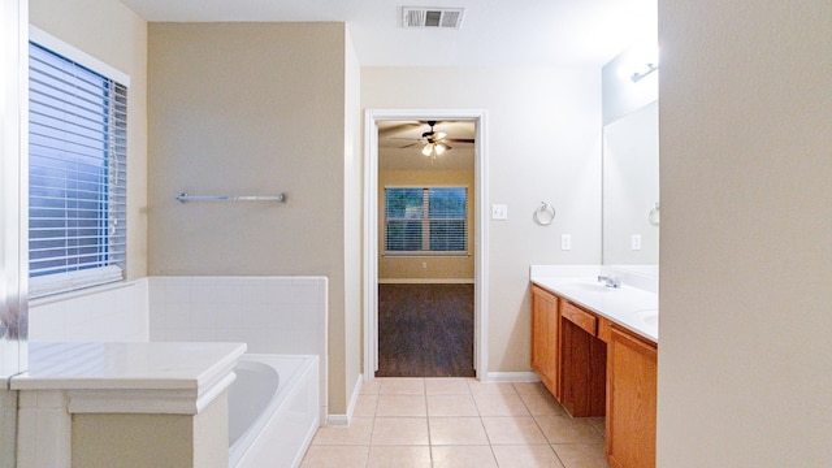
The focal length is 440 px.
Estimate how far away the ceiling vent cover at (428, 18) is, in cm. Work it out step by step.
Endpoints: (401, 17), (462, 18)
Real size ≈ 34.8 cm
Apparent size = √((462 - 401)² + (18 - 17)²) = 61 px
Distance from the camera = focal length × real size / apparent size = 440 × 34.8 / 61 = 251.0 cm
